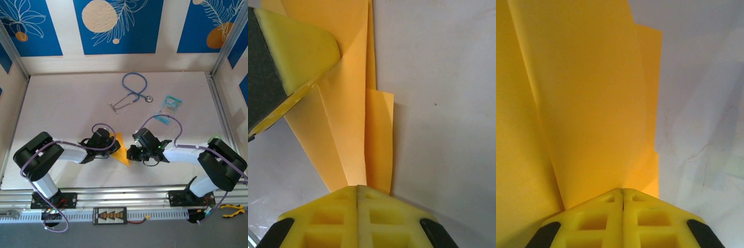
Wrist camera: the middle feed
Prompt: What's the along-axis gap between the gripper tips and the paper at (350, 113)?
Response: 0.032 m.

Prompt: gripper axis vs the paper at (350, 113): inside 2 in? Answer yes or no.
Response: Yes.

